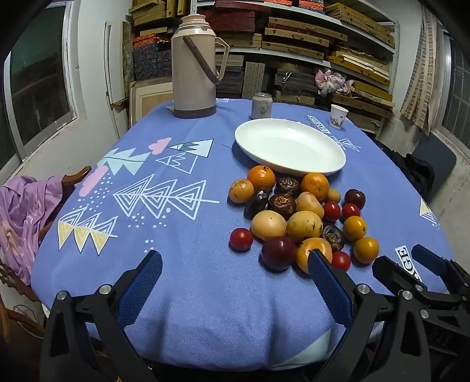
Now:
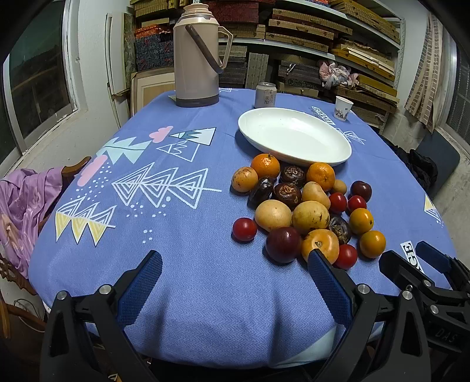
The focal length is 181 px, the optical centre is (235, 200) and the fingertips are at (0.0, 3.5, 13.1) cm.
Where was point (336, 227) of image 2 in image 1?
[330, 235]
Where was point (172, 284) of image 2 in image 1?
[173, 291]
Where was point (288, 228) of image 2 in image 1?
[283, 237]
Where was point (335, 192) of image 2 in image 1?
[329, 200]
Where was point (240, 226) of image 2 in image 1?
[237, 235]
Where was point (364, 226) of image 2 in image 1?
[357, 233]
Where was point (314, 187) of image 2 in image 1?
[308, 197]
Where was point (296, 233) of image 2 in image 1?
[290, 242]
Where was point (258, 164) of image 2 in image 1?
[254, 176]
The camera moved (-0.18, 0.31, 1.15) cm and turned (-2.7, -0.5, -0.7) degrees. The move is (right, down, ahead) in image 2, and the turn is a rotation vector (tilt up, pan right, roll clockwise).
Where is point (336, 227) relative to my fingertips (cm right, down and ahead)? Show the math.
Match in image 1: (330, 235)
Lens distortion: too large to triangulate
Depth ≈ 20.1 cm
Right of the camera ≈ 12.7 cm
Down from the camera ≈ 3.4 cm
Offset = (right, down, depth) - fingertips = (12.7, 3.4, 20.1) - (0.0, 3.5, 13.1) = (12.7, -0.1, 7.0) cm
Between the fingers? no
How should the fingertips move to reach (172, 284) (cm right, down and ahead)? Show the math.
Match in image 1: (173, 291)
Lens distortion: too large to triangulate
Depth ≈ 16.2 cm
Right of the camera ≈ -6.4 cm
Down from the camera ≈ 8.6 cm
Offset = (right, down, depth) - fingertips = (-6.4, 8.6, 16.2) - (0.0, 3.5, 13.1) = (-6.4, 5.1, 3.1) cm
Between the fingers? no
